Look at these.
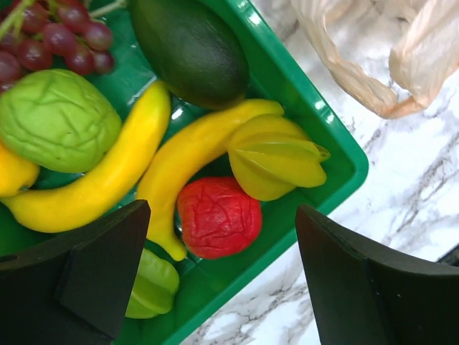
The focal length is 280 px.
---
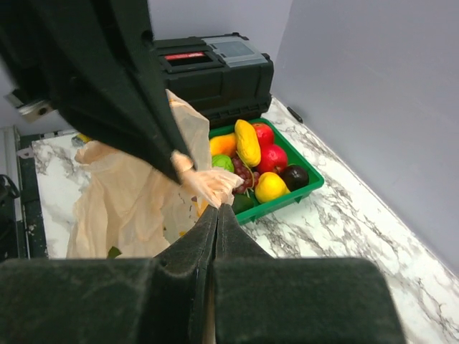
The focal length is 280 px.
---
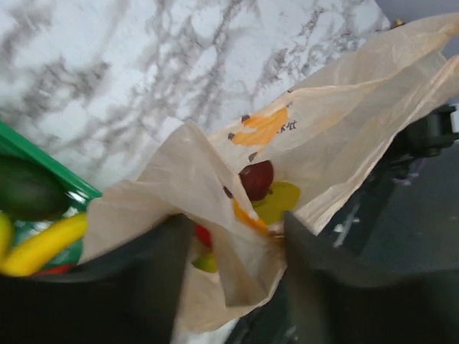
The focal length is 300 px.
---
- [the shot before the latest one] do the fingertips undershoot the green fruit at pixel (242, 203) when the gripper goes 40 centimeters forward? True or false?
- false
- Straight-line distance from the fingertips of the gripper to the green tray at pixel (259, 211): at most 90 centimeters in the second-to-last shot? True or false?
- true
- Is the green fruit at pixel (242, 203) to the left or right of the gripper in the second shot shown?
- right
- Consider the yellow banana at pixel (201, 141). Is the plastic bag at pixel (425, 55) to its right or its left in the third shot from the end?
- right
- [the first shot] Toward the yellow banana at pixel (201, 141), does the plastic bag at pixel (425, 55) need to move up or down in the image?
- down
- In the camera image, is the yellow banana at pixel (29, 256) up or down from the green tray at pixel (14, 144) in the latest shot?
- down
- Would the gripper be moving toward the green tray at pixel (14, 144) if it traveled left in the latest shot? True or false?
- true
